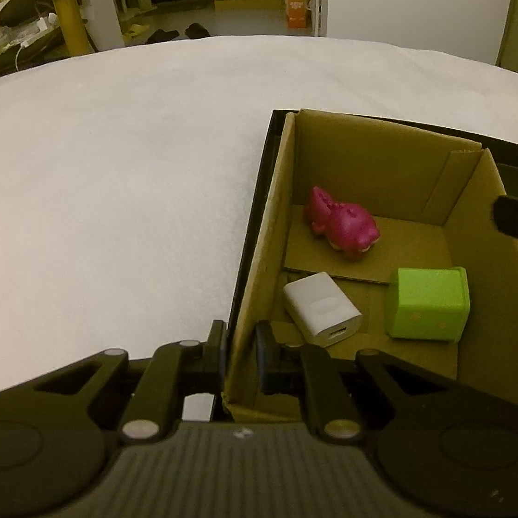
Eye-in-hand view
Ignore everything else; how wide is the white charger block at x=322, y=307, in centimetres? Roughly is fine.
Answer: about 4 centimetres
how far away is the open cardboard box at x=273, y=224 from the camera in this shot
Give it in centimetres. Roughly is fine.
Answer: about 17 centimetres
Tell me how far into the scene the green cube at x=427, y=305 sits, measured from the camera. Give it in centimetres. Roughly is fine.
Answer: about 18 centimetres
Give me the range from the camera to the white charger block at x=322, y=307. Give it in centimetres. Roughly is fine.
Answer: about 21 centimetres
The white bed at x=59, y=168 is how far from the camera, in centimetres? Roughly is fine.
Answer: about 38 centimetres
